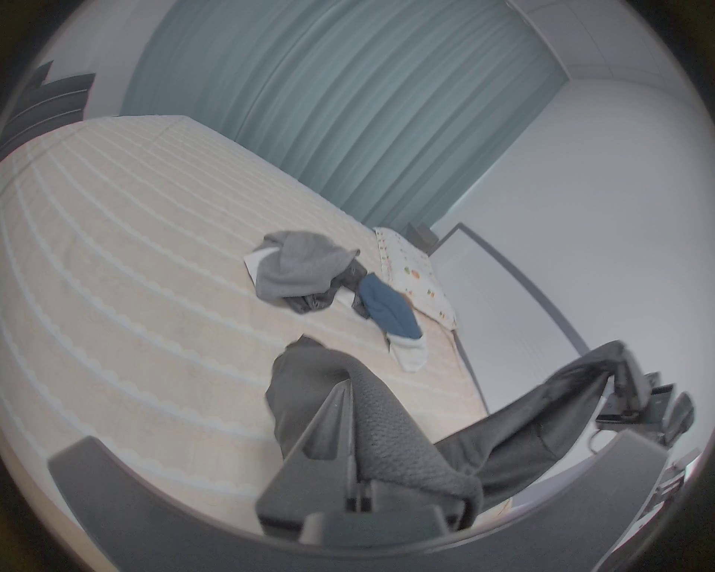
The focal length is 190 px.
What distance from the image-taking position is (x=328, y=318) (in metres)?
0.45

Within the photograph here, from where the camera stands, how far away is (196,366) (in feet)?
0.67

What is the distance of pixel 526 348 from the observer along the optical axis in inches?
22.33

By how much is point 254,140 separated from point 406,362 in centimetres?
165.6

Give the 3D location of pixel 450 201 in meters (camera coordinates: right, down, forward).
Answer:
(0.802, -0.717, 1.457)

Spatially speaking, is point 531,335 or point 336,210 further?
point 336,210

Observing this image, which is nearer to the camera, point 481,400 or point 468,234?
point 481,400

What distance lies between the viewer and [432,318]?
2.767ft

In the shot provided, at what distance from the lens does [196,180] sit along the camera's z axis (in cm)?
43.7

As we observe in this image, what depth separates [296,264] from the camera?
36.4 centimetres

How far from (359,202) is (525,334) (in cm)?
135.3

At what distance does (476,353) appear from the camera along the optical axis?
29.08 inches

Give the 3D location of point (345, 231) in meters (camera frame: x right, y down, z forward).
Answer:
(-0.053, -0.266, 0.925)

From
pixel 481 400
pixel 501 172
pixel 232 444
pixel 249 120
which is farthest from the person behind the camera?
pixel 501 172

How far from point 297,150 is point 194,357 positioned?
1.46m

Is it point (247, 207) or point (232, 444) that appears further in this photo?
point (247, 207)

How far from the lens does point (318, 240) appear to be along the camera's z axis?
402mm

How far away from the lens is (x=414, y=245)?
4.895 feet

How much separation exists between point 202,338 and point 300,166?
1404mm

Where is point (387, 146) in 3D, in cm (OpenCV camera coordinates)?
(22.3, -99.3, 118.7)

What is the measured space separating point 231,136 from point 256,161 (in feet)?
2.01

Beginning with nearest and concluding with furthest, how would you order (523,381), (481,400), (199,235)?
(199,235)
(523,381)
(481,400)

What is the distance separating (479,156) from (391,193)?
81.4cm
